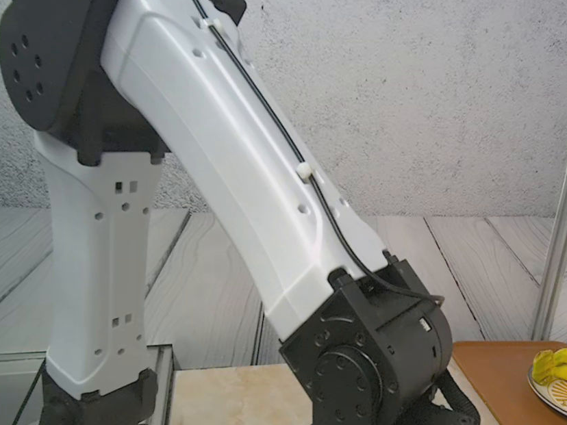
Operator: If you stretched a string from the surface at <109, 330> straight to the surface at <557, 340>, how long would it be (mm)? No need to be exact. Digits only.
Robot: 743
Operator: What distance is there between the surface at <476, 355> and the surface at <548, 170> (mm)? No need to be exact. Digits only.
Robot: 344
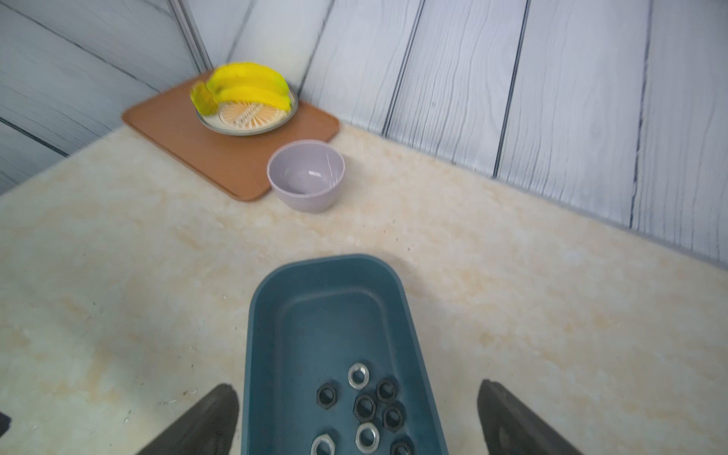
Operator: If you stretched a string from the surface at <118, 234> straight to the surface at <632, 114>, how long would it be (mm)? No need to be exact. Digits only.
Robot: 748
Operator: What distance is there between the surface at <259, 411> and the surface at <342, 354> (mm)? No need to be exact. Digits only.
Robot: 99
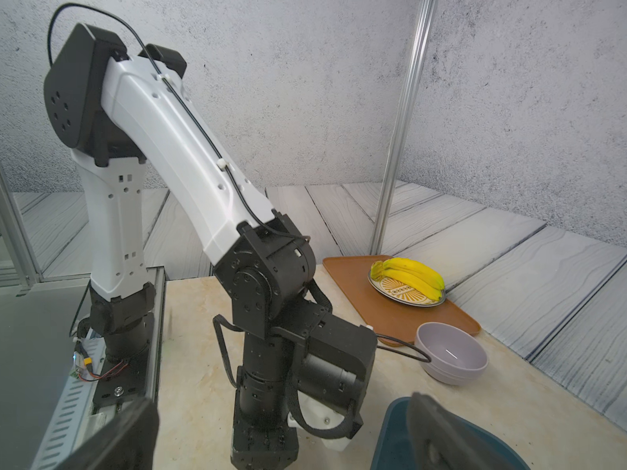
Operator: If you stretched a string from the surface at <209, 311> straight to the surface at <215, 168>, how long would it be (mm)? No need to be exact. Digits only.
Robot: 421
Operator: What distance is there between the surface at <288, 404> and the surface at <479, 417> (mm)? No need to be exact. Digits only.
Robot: 363
